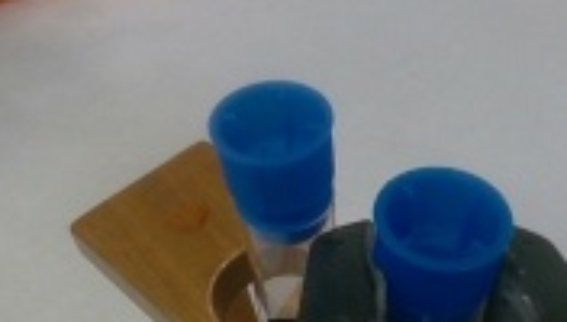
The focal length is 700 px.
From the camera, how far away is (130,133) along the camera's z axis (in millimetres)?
309

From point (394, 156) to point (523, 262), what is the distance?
0.186 meters

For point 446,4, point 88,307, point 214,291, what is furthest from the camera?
point 446,4

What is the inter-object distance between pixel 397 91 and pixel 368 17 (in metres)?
0.062

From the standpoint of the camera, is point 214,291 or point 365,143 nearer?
point 214,291

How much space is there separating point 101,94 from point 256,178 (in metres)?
0.273

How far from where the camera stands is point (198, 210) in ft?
0.464

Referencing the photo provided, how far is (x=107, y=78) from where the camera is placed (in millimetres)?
344

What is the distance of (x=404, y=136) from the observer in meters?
0.278

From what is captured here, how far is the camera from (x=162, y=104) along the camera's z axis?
1.056ft

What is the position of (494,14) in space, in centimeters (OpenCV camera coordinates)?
(10.1, -6.9, 33.4)

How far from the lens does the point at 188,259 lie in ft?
0.434

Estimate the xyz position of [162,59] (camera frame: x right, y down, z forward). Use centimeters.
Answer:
(-5.6, -4.7, 34.9)

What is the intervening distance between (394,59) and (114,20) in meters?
0.154

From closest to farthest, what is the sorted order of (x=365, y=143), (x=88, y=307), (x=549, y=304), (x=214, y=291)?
1. (x=549, y=304)
2. (x=214, y=291)
3. (x=88, y=307)
4. (x=365, y=143)

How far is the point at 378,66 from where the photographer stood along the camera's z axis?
31.7cm

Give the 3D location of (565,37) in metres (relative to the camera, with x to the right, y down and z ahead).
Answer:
(0.127, -0.056, 0.311)

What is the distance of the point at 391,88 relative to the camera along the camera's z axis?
30.3 cm

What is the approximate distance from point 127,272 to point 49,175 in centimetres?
17.8

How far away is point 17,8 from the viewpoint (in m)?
0.413

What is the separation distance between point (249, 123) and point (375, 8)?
0.290 metres

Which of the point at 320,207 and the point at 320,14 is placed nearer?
the point at 320,207
